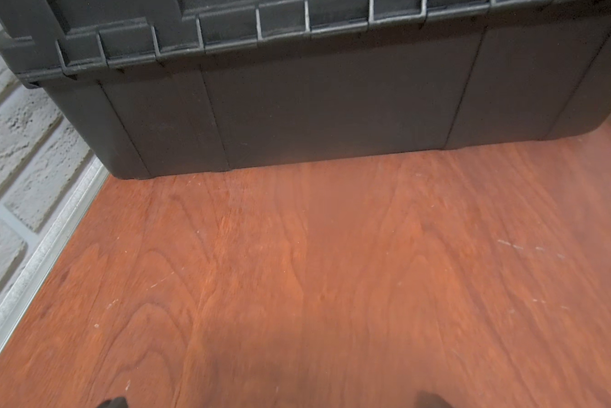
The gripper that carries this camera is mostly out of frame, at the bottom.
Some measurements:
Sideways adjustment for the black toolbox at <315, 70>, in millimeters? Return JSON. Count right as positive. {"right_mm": 25}
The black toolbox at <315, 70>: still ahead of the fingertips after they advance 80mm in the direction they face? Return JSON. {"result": true}
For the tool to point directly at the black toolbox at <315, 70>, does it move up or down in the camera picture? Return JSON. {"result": "up"}
